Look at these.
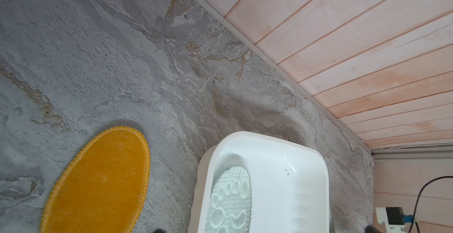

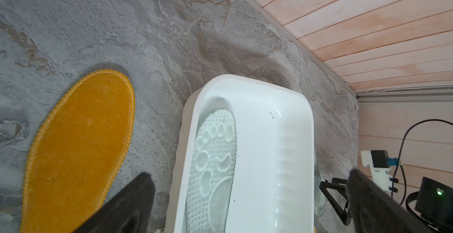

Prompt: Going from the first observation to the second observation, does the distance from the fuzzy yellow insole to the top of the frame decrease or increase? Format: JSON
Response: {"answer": "decrease"}

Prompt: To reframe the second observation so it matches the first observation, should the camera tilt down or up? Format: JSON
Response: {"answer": "up"}

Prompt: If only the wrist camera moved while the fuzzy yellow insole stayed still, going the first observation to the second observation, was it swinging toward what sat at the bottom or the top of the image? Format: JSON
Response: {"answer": "the bottom"}

